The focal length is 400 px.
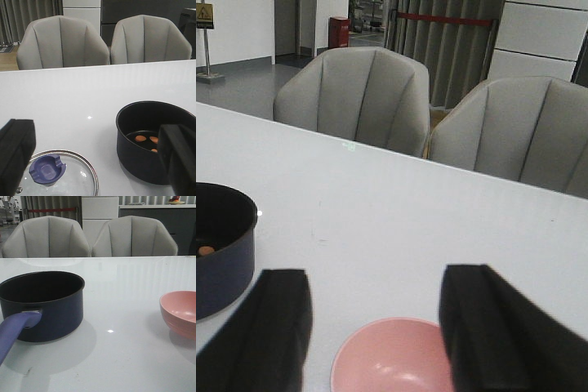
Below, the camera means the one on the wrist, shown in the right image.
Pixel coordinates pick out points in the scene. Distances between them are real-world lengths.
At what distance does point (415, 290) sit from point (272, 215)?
0.254 m

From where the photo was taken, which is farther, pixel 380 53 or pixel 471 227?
pixel 380 53

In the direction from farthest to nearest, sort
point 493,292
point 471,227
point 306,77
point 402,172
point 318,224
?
point 306,77 > point 402,172 > point 471,227 > point 318,224 > point 493,292

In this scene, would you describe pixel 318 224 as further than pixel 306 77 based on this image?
No

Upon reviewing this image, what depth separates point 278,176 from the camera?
728 millimetres

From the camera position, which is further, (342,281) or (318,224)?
(318,224)

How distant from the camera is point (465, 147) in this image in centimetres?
106.8

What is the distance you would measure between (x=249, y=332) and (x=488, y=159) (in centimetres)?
105.2

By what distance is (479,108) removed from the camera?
1.060m

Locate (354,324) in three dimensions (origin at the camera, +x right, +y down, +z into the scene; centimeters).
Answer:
(-4.1, 14.0, 43.7)

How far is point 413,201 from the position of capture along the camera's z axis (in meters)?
0.706

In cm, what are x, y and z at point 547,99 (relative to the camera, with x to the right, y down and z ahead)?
(39.4, -24.7, 104.4)

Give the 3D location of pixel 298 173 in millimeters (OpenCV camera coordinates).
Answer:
(-178, -43, 751)

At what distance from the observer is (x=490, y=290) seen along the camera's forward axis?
0.104 meters

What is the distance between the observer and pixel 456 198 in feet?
2.419

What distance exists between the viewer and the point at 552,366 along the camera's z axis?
7.5cm

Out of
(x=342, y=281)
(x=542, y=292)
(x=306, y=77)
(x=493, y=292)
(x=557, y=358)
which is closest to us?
(x=557, y=358)

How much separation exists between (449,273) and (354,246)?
459 millimetres

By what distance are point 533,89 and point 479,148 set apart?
0.662 feet

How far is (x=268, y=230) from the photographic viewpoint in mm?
571

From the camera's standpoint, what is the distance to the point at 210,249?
19.90 inches

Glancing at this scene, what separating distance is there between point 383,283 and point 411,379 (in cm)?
14.5

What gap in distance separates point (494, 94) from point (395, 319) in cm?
81.7
